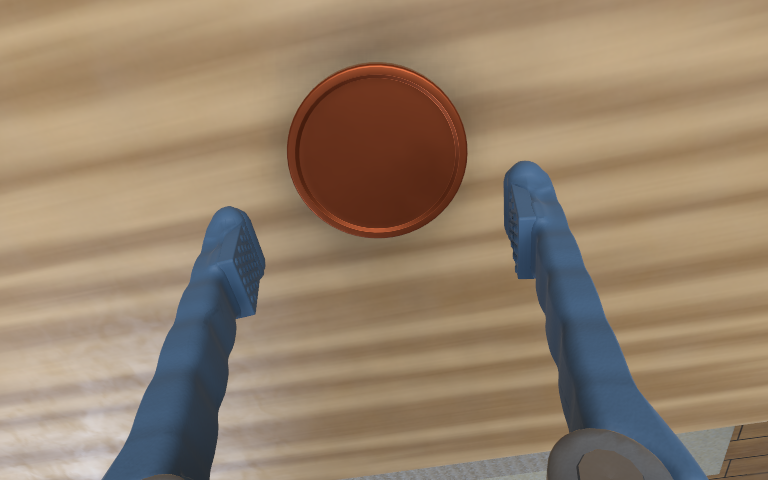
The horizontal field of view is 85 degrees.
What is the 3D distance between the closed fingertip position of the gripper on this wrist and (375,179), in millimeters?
76

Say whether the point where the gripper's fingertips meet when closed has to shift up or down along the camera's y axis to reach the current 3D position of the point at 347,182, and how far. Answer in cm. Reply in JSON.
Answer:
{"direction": "up", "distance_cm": 2.6}

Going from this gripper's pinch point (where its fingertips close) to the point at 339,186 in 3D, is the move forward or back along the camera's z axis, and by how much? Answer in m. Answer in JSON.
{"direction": "forward", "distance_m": 0.073}

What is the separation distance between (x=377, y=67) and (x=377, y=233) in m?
0.098

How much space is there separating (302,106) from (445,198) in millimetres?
98

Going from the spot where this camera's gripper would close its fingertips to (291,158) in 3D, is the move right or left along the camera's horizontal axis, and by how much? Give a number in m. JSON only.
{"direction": "left", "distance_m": 0.051}

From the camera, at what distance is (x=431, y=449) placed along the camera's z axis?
0.467 metres

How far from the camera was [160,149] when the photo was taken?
28.9 cm

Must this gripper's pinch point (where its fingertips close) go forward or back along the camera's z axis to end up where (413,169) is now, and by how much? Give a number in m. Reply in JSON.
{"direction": "forward", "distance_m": 0.068}

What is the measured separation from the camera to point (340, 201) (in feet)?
0.837

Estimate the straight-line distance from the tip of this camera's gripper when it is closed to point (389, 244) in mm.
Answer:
154

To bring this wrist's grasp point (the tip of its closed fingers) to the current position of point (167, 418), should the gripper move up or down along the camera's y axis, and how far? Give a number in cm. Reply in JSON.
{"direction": "down", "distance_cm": 4.7}

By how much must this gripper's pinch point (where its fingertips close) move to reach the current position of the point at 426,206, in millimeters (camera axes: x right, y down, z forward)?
(29, -12, 81)

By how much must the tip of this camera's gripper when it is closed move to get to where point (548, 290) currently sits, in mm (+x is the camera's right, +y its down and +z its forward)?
(46, 22, -67)

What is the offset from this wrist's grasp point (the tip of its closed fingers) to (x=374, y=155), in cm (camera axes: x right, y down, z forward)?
(-0.3, -4.0, 6.4)

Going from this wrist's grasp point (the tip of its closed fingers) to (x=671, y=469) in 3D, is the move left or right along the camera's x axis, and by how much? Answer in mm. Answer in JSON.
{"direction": "right", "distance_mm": 48}

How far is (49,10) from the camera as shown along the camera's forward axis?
0.246 metres

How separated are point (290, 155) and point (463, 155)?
0.325ft

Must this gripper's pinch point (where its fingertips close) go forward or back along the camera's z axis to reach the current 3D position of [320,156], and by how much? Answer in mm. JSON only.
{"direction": "forward", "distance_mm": 64}

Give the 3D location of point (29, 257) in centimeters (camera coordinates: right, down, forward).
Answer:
(-28.4, 1.4, 33.3)
